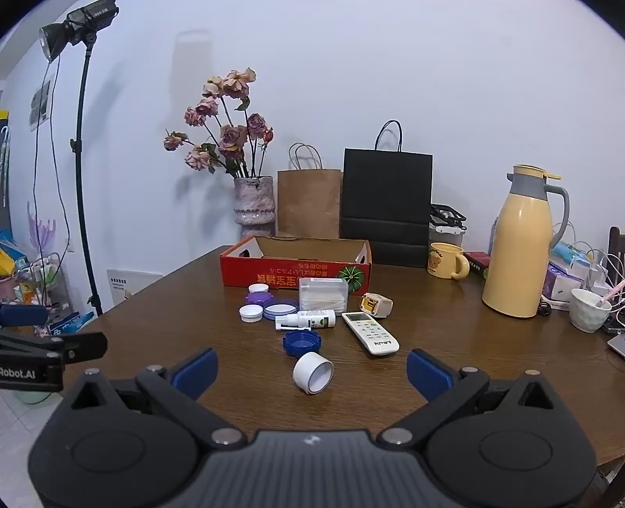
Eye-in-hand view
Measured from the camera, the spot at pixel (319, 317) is 47 cm away.
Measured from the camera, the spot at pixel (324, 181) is 85 cm away.
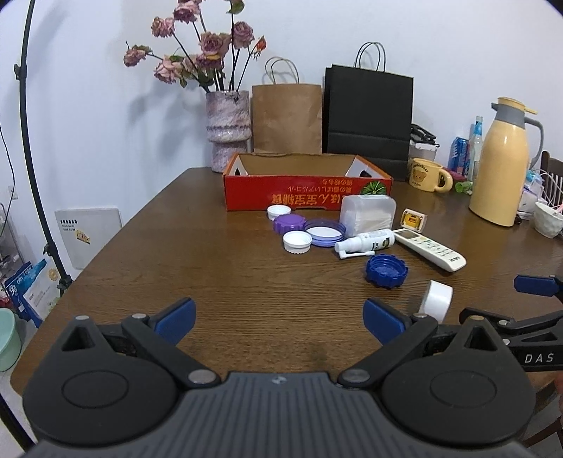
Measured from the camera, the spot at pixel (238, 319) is 26 cm away.
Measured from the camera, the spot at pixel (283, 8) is 59 cm away.
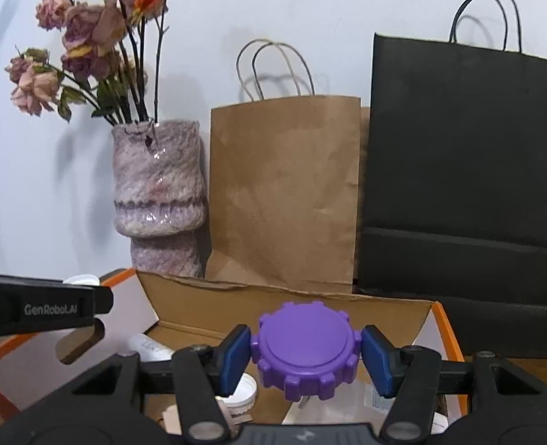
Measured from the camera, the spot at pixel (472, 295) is 29 cm away.
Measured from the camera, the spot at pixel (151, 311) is 37 cm away.
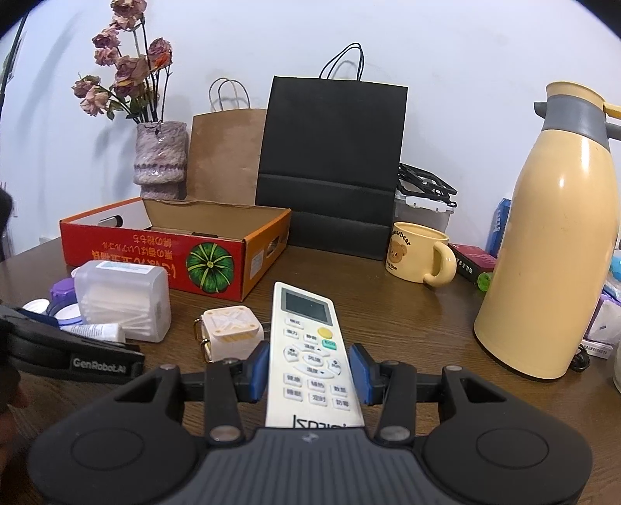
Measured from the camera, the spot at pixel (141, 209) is 51 cm away.
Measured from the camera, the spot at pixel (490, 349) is 26 cm away.
